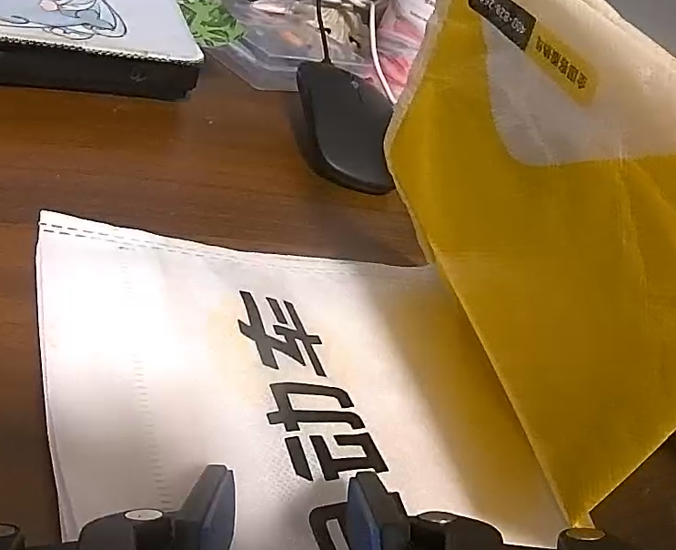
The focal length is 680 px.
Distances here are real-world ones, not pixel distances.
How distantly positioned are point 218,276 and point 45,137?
4.21 inches

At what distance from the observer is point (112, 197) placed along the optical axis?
0.257m

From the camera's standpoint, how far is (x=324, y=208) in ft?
1.048

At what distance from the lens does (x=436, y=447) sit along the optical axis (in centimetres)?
21.7

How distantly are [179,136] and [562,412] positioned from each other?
22.4 centimetres

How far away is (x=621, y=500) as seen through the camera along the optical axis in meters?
0.237

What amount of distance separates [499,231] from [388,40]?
28.9cm

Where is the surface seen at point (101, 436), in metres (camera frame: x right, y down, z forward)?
(-0.062, 0.042, 0.167)

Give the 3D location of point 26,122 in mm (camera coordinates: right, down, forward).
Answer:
(-137, -70, 275)

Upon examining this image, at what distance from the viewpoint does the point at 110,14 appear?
0.331m

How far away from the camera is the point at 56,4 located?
1.035ft

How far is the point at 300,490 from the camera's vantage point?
0.594 ft

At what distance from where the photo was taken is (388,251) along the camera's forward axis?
0.312m

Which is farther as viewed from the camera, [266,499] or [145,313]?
[145,313]

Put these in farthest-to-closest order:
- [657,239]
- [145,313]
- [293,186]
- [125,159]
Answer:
[293,186] → [125,159] → [145,313] → [657,239]

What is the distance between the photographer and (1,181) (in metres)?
0.234

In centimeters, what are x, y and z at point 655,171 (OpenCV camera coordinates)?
(8.3, -2.8, 16.3)

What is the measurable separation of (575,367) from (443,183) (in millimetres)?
88

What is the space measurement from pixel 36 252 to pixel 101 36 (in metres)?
0.143

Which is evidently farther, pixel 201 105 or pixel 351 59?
pixel 351 59

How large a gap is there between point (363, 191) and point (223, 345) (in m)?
0.157

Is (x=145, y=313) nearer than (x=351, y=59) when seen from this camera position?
Yes

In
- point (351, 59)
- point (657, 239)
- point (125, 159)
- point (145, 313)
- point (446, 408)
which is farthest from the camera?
point (351, 59)
